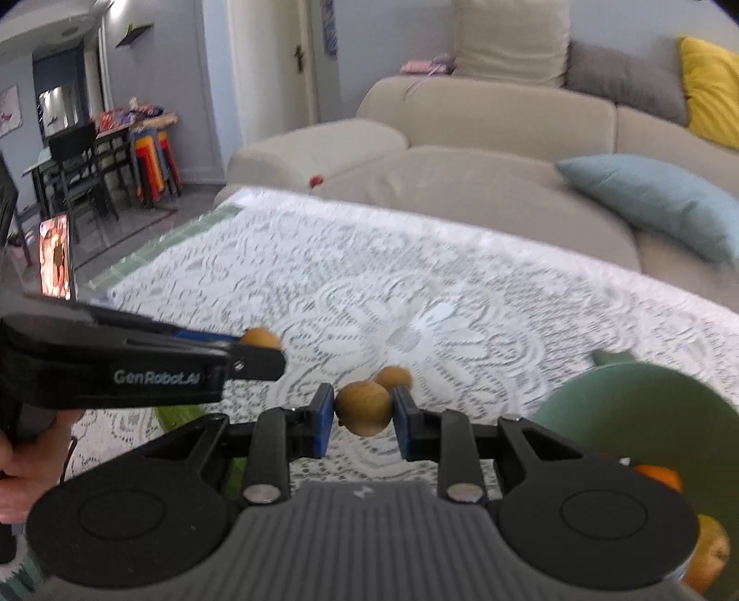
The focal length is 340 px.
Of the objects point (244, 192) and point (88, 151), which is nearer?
point (244, 192)

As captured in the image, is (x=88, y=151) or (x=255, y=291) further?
(x=88, y=151)

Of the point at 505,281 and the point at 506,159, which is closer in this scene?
the point at 505,281

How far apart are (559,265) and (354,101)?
145.0 centimetres

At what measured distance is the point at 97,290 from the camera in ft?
1.45

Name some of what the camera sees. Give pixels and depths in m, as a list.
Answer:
- green bowl [647,412]: 0.160 m

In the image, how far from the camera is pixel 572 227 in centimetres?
51.3

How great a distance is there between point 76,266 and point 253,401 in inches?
91.36

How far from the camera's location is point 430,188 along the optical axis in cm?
66.4

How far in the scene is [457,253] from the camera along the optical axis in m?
0.45

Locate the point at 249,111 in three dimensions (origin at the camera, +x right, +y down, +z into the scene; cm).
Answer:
(-85.5, -148.5, 217.1)

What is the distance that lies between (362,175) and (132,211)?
263.2 cm

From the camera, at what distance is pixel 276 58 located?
2175 mm

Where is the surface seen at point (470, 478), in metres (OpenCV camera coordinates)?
(0.021, 0.033, 0.061)

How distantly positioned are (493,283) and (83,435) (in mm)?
466

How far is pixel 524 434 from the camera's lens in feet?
0.26

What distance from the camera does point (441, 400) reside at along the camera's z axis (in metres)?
0.26

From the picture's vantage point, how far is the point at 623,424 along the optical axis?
170mm
